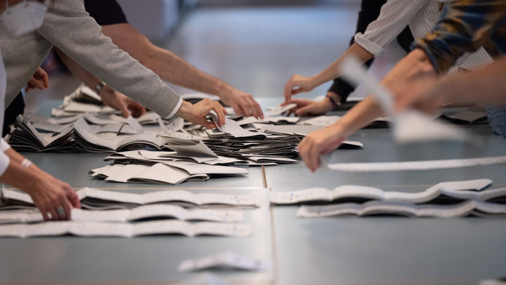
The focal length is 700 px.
Estimate depth: the ribbed cuff near 165,102. No need to be exact.
6 feet.

Tell me which of the loose paper scrap near 404,119 and the spot at pixel 97,40 is more distant from the lens.
The spot at pixel 97,40.

The spot at pixel 115,145 is how far from the camera? No need to be exact.
6 feet.

Length of the straight line joining the loose paper scrap near 404,119 and the spot at pixel 97,40? No need to be exact.
3 feet.

Please estimate how far the ribbed cuff near 165,102 lies from the spot at pixel 73,22. No need to be exact.
1 foot.

